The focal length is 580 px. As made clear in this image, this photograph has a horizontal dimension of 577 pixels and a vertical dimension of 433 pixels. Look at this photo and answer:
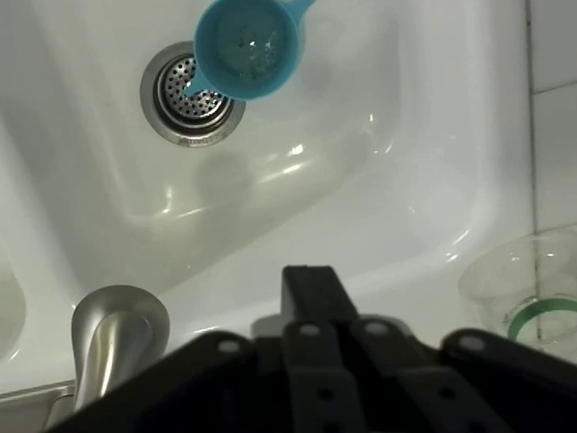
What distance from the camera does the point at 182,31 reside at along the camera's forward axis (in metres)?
0.579

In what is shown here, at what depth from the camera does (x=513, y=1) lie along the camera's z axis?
40.2 cm

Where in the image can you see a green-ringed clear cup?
[535,294]

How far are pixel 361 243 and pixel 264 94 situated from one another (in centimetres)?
16.7

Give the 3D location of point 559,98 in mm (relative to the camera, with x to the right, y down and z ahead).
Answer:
(184, -80, 435)

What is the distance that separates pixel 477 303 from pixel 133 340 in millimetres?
315

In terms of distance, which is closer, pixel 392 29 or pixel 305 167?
pixel 392 29

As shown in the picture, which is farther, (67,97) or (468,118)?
(67,97)

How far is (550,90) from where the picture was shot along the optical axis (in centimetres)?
43.2

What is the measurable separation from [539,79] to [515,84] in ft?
0.051

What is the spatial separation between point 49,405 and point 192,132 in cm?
31.6

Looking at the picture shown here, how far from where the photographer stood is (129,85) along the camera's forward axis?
1.969 feet

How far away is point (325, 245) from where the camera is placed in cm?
55.7

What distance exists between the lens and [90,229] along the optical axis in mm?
578

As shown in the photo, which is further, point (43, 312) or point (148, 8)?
point (148, 8)

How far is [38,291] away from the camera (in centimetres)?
50.6

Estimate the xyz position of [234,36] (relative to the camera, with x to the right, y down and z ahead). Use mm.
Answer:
(-53, -173, 564)

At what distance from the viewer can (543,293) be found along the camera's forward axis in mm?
500
